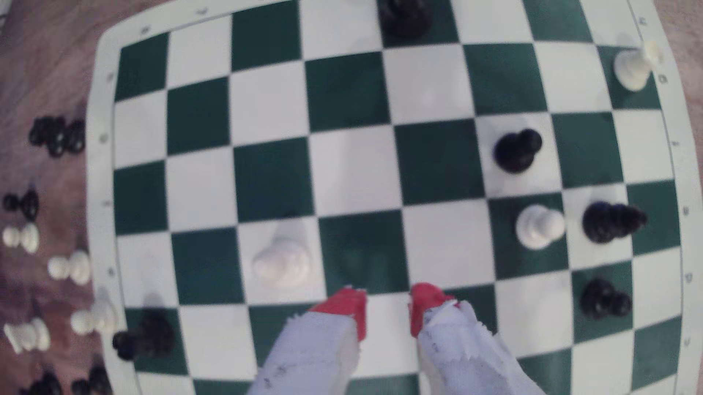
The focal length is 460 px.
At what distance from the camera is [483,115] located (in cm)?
19.5

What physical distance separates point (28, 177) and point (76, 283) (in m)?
0.09

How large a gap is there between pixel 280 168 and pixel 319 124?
1.03 inches

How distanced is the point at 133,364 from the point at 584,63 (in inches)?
11.05

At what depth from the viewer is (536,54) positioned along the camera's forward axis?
0.640 ft

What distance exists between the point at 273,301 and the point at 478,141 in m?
0.12

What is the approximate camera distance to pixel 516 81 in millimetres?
195

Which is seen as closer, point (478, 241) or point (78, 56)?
point (478, 241)

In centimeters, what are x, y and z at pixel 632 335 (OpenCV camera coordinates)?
(13.2, 6.5, 18.1)

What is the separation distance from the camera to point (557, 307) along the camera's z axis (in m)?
0.19

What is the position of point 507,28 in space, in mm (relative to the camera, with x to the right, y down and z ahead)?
(68, -88, 197)

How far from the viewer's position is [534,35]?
196 millimetres

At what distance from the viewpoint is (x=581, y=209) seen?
0.19 m

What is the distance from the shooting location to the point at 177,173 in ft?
0.66

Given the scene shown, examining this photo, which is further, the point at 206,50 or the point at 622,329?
the point at 206,50

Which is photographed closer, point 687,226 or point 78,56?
point 687,226

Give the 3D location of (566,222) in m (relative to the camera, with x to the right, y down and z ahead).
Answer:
(0.090, 0.007, 0.189)

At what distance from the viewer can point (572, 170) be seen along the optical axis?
0.19 meters

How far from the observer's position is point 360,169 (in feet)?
0.65

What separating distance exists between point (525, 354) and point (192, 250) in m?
0.16

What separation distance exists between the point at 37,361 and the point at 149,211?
0.16 m
